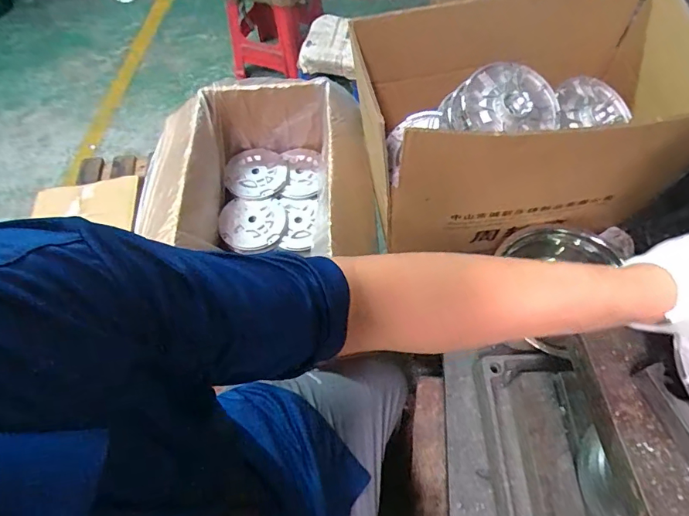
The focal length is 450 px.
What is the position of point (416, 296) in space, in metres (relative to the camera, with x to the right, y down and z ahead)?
(0.060, 0.032, 0.371)

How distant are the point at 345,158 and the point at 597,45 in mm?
454

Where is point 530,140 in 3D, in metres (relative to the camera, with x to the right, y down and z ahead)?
(0.230, -0.145, 0.550)

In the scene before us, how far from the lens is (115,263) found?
0.246 m

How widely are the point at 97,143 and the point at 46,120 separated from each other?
30.5 cm

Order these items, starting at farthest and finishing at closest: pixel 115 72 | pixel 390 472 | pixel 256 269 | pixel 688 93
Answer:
pixel 115 72 > pixel 390 472 > pixel 688 93 > pixel 256 269

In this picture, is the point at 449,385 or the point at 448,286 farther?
the point at 449,385

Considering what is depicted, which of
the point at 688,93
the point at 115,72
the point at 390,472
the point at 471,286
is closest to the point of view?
the point at 471,286

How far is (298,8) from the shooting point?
175.7 centimetres

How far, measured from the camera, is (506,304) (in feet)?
1.166

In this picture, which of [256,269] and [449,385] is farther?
[449,385]

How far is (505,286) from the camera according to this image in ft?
1.161

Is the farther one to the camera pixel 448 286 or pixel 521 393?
pixel 521 393

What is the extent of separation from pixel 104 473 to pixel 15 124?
7.365 feet

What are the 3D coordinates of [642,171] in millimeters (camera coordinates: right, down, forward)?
(433, -125, 649)

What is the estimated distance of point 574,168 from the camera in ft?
1.976

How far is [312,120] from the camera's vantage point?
944mm

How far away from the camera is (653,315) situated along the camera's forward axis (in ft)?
1.073

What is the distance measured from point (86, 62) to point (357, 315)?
2.401 m

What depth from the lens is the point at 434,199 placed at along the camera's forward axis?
0.668 m

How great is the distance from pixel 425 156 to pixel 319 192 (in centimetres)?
39.9

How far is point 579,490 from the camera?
55.5 centimetres

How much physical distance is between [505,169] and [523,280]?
293 mm
